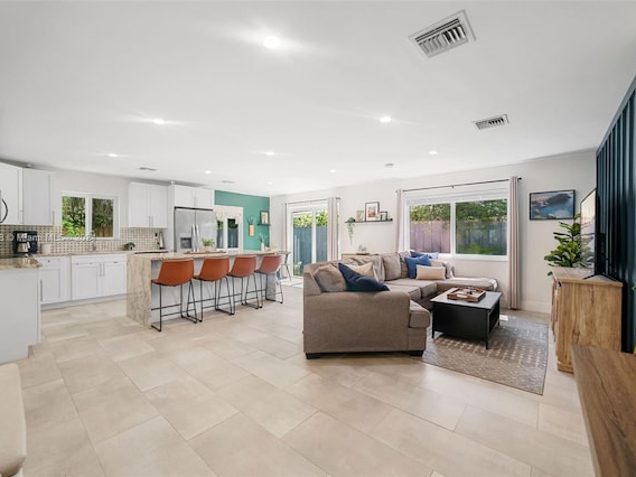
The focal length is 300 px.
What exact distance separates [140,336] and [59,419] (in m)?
1.75

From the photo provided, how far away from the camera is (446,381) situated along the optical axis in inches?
105

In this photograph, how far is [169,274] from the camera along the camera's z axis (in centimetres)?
400

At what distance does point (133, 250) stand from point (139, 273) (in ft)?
8.08

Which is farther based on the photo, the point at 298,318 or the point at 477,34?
the point at 298,318

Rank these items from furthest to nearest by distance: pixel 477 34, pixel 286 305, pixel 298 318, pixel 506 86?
pixel 286 305
pixel 298 318
pixel 506 86
pixel 477 34

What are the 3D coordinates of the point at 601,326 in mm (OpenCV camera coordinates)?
(2475, 769, 2712)

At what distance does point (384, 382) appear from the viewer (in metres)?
2.63

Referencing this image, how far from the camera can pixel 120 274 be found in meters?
5.92

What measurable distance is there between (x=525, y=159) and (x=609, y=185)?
1.72 metres

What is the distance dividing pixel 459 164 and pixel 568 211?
1.81 meters

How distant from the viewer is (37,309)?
10.5 feet

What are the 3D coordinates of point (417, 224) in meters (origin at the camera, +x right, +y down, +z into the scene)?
(2.14, -0.30, 6.66)

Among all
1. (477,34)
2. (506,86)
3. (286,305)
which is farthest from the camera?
(286,305)

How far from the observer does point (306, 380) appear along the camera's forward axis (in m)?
2.68

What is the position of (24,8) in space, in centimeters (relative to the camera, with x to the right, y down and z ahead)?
(-171, -134, 173)

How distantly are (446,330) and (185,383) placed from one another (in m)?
2.89

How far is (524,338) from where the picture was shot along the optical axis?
377 centimetres

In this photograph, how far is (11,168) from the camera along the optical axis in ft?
15.6

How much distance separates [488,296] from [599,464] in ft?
12.4

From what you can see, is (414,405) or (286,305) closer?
(414,405)

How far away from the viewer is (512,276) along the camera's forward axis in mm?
5283

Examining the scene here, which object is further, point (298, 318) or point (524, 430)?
point (298, 318)
